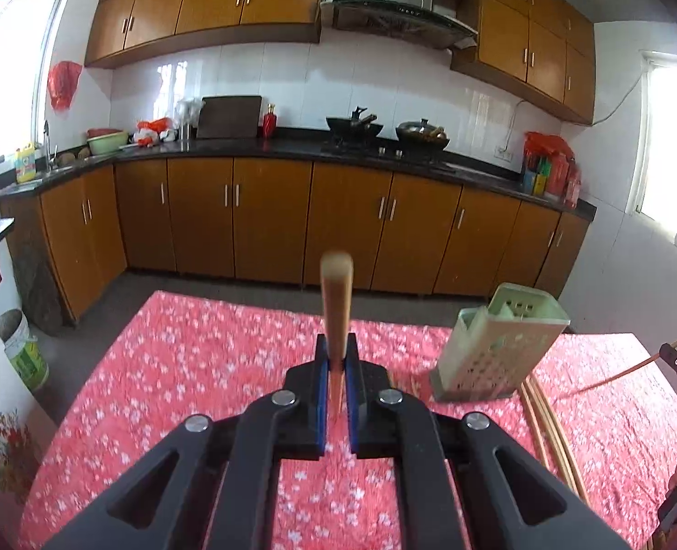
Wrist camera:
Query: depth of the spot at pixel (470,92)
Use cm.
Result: 148 cm.
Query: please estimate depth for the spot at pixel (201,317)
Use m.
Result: 0.38 m.
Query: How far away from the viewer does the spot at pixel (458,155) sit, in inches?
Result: 67 in.
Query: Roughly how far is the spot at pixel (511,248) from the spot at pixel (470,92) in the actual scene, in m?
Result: 1.10 m.
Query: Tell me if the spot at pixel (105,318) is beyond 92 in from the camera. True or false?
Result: False.
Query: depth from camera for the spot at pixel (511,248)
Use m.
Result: 1.46 m.
